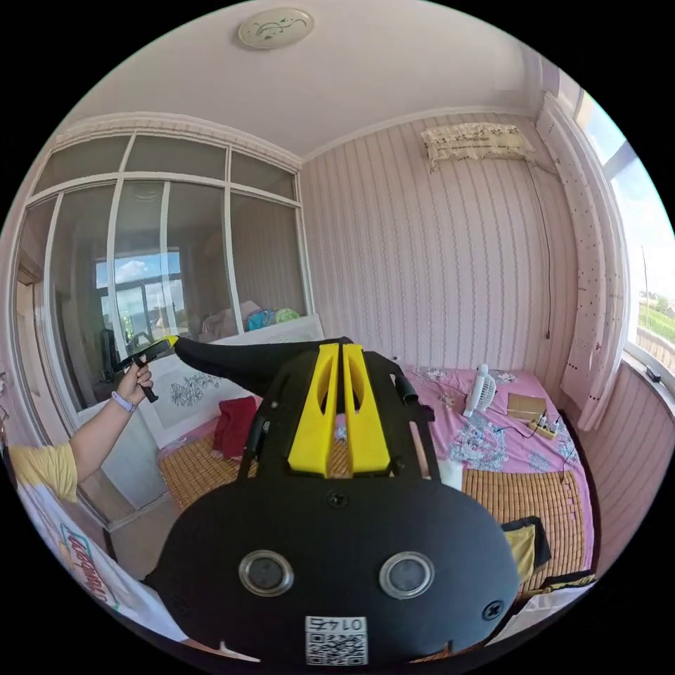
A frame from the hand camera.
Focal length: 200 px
From the lens, the small fan at (479,397) is about 0.96 meters away.
Relative to the camera, the spot at (318,181) is deeper than the spot at (214,439) by 0.81 meters.
Seen from the camera, the spot at (406,223) lies at a depth of 1.49 meters.
In this photo, of the spot at (310,317) and the spot at (475,287), the one closer to the camera is the spot at (475,287).
The scene depth at the spot at (231,329) is 1.52 meters.
